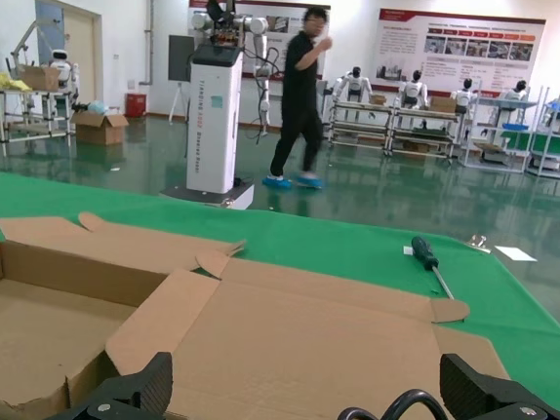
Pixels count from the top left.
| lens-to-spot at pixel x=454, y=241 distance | 0.77 metres |
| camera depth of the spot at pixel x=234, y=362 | 0.32 metres |
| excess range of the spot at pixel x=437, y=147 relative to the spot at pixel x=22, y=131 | 1.22 metres |
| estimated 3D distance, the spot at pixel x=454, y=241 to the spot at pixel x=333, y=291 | 0.44 metres |
